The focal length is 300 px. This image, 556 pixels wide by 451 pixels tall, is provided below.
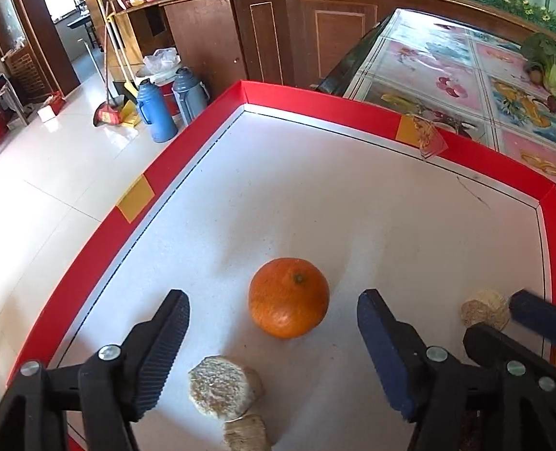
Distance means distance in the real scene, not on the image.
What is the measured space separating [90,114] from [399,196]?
2570 mm

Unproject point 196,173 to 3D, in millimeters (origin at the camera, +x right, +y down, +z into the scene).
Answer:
(-54, -35, 191)

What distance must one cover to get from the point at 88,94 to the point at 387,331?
3195mm

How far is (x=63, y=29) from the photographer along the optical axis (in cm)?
259.2

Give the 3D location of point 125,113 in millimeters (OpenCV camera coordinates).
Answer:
(-1039, -761, 1738)

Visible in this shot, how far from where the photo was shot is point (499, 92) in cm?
26.7

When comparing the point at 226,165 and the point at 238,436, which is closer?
the point at 238,436

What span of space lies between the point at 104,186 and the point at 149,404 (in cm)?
160.9

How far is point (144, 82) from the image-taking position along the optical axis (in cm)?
129.9

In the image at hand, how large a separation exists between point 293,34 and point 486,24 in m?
0.899

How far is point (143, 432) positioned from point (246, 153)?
7.07 inches

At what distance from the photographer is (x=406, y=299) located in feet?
0.448

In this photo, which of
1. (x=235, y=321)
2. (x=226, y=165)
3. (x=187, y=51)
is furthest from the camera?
(x=187, y=51)

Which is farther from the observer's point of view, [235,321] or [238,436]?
[235,321]

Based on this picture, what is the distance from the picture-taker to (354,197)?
0.572 feet

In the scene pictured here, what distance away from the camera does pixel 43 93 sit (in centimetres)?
241.8

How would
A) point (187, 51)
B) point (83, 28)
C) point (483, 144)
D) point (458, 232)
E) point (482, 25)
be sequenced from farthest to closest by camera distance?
point (83, 28)
point (187, 51)
point (482, 25)
point (483, 144)
point (458, 232)

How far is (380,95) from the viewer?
247mm

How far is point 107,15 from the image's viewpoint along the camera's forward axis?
1237 millimetres

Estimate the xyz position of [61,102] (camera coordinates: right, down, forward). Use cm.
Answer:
(-220.9, -124.7, 224.7)

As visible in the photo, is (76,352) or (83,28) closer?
(76,352)

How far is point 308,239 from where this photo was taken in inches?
6.26
